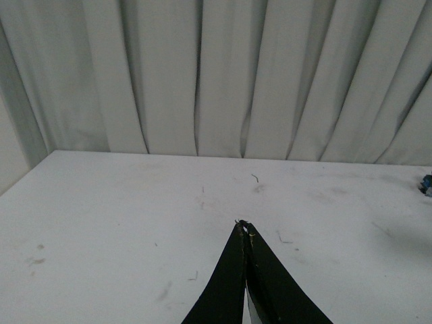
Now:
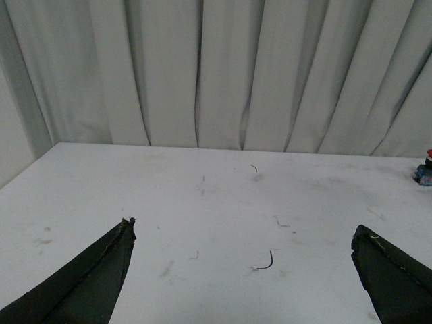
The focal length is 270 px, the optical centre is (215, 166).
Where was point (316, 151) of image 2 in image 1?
[319, 159]
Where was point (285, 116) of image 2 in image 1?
[288, 124]
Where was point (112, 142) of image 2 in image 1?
[109, 149]
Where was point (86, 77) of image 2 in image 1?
[81, 84]
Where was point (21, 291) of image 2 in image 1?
[11, 318]
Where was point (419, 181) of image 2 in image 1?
[425, 192]
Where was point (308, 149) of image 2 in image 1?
[310, 157]
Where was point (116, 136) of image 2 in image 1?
[113, 143]
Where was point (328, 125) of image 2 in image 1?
[331, 133]
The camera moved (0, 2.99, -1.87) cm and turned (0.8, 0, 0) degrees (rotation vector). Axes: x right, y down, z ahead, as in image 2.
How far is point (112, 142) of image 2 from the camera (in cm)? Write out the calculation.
Match in image 1: (109, 149)
Lens distortion: small
Corrected for the turn = (109, 149) rotated by (-0.8, 0, 0) degrees = (109, 153)
Disparity in y = 153 - 142 = 11 px
Pixels from centre = 153 - 166 = -13 px
Depth = (focal length × move down - pixels from centre × move ahead) / disparity = (270 × 2.99 - (-13) × (-1.87)) / 11 = (807.3 - 24.31) / 11 = 782.99 / 11 = 71.2 cm
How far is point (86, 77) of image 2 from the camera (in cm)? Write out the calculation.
Match in image 1: (81, 84)
Lens distortion: small
Corrected for the turn = (81, 84) rotated by (-0.8, 0, 0) degrees = (82, 88)
Disparity in y = 88 - 77 = 11 px
Pixels from centre = 88 - 166 = -78 px
Depth = (focal length × move down - pixels from centre × move ahead) / disparity = (270 × 2.99 - (-78) × (-1.87)) / 11 = (807.3 - 145.86) / 11 = 661.44 / 11 = 60.1 cm
